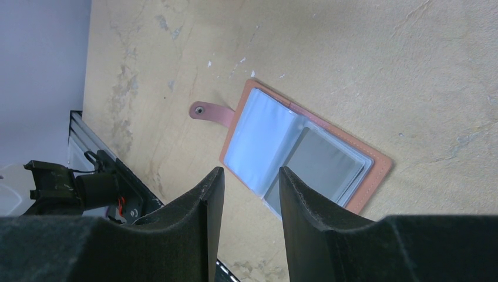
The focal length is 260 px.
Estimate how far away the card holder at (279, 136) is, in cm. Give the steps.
True size ~ 19.4 cm
Edge pixels: (193, 104), (363, 204)
Apparent size = sqrt((363 - 193)**2 + (204 - 104)**2) = 197 px
Distance = focal length * true size / apparent size = 260 * 19.4 / 197 = 25.6 cm
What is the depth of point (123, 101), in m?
0.46
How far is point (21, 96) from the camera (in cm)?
54.8
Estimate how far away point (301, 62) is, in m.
0.23
